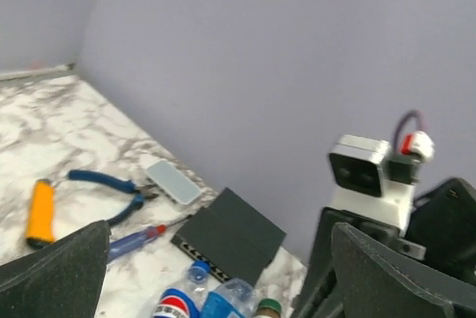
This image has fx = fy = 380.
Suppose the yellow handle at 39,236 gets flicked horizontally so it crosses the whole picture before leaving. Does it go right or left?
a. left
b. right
b
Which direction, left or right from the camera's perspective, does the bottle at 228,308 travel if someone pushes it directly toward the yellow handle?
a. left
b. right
a
